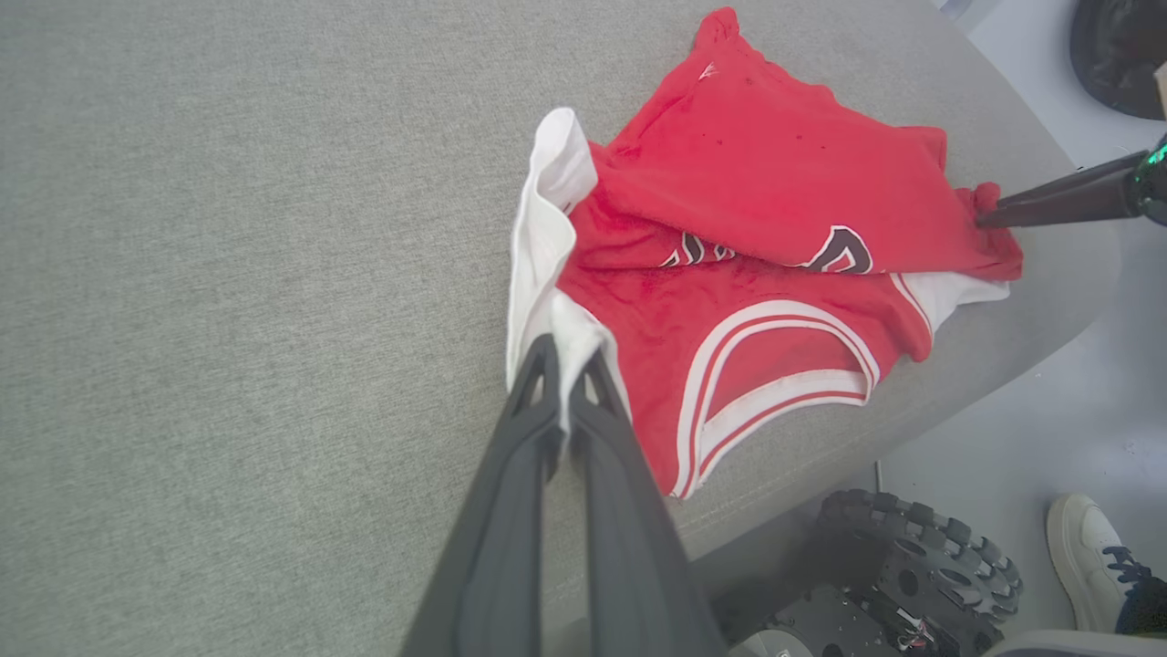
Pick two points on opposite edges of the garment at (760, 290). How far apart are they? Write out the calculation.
True size ≈ 22.7 cm
Edge pixels: (633, 119), (844, 402)
Size in pixels = √((844 - 633)² + (402 - 119)²) = 353 px
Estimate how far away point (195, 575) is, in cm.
17.0
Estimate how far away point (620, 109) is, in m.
0.302
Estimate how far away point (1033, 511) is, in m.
0.728
